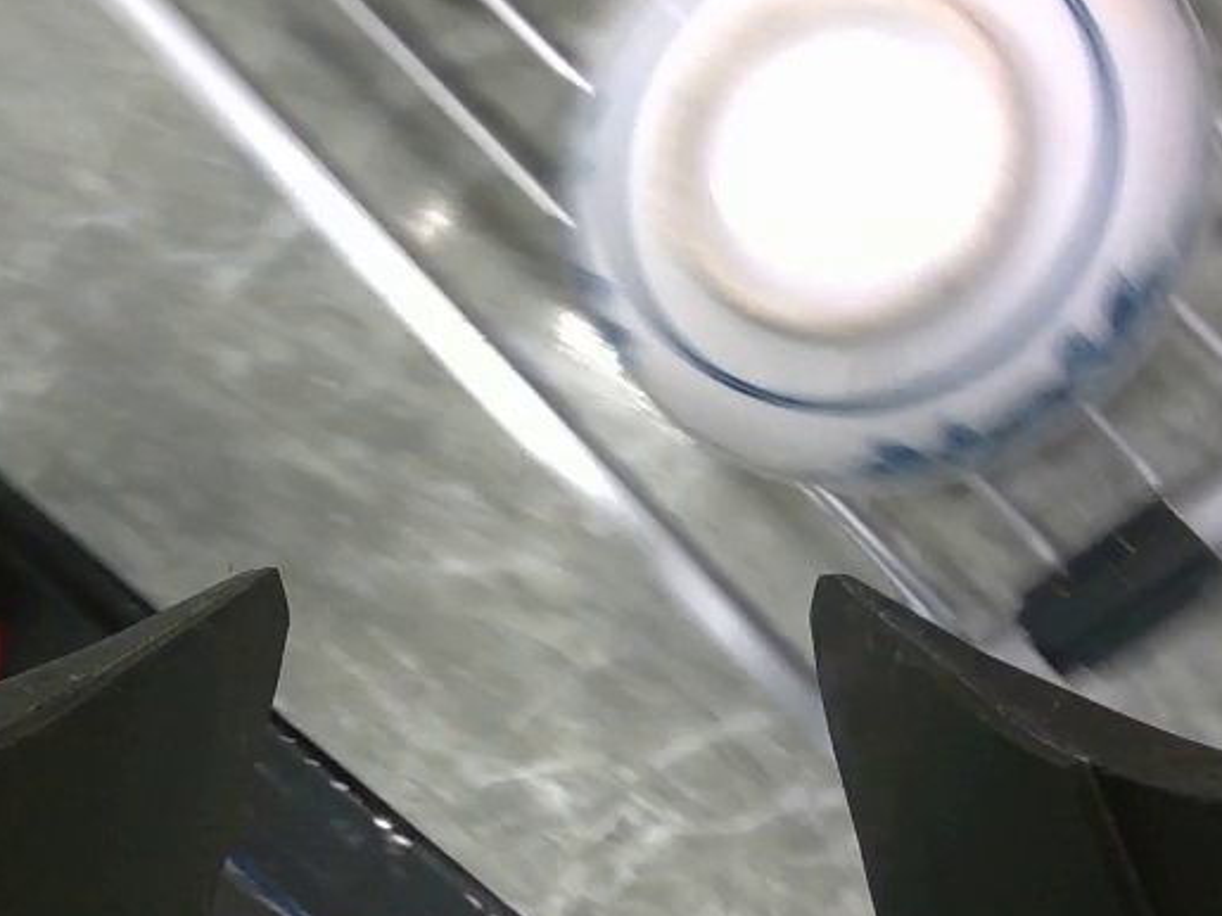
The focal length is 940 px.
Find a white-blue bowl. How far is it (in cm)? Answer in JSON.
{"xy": [893, 164], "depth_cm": 12.7}
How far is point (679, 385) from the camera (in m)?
0.162
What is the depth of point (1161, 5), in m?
0.132
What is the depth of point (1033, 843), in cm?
7.7
